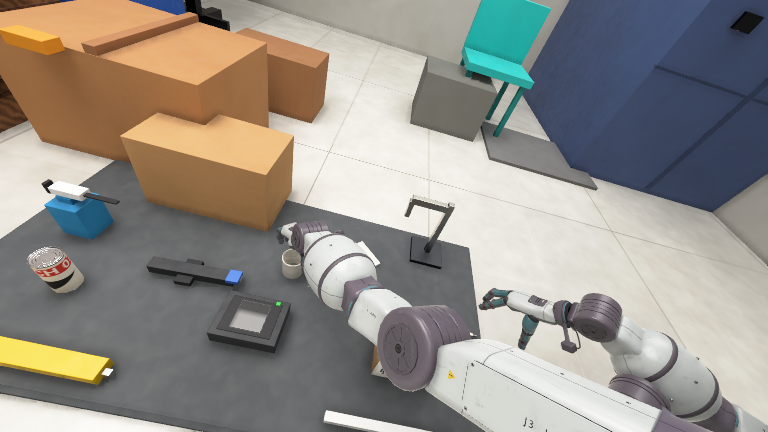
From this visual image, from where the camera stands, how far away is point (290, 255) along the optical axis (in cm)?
106.2

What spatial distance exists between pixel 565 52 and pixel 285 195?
9.841 ft

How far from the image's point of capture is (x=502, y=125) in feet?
7.508

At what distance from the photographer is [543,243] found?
5.204 ft

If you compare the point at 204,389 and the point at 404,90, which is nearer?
the point at 204,389

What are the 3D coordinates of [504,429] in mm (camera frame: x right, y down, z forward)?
(130, 231, 319)

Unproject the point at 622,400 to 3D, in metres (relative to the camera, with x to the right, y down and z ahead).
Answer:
(0.237, 0.183, 0.293)

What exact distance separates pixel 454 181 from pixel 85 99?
1694mm

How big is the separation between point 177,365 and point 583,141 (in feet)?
8.841

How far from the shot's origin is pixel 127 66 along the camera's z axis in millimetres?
972

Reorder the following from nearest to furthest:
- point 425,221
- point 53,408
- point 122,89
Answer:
point 53,408 < point 122,89 < point 425,221

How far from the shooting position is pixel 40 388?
70.1cm

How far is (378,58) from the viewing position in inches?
122.15

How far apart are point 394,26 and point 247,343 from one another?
3.675 metres

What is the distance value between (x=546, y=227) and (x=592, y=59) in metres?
1.667

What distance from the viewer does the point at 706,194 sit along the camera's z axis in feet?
7.614

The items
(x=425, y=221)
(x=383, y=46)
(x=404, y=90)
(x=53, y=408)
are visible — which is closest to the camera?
(x=53, y=408)

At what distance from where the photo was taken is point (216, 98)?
1.118m

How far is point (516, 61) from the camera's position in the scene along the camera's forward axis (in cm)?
231.6

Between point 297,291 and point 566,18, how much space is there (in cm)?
361.9

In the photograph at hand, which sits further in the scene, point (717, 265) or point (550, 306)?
point (717, 265)

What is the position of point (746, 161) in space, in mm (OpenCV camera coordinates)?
(2592, -390, 2109)
